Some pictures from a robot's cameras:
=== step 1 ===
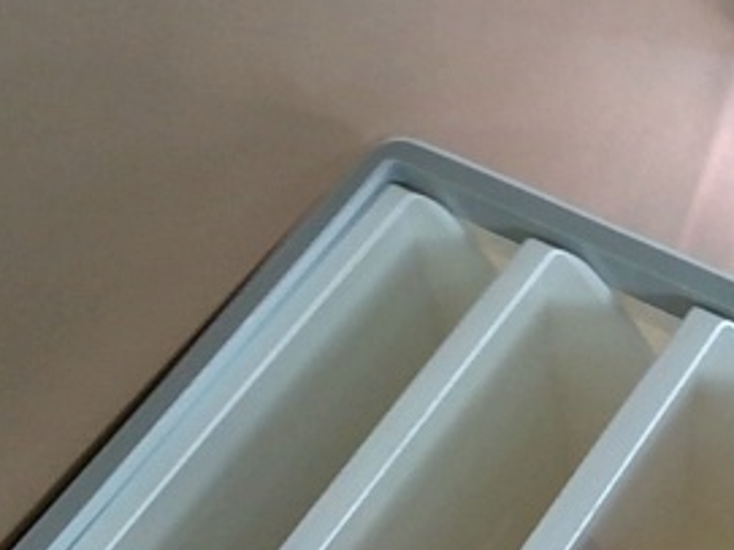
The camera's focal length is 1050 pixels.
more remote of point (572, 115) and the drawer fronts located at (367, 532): point (572, 115)
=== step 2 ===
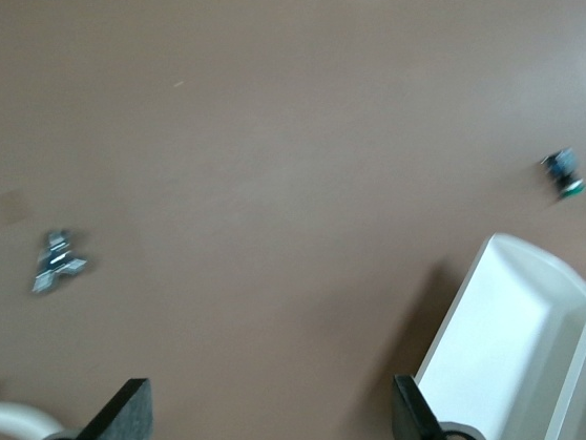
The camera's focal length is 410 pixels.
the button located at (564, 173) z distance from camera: 0.679 m
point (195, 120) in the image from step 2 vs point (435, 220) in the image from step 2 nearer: point (195, 120) in the image from step 2
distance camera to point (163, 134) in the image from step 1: 0.333 m
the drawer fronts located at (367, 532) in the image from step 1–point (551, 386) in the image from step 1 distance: 0.102 m
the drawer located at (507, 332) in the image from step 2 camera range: 0.498 m
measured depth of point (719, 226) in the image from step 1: 0.843 m
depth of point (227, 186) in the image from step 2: 0.480 m
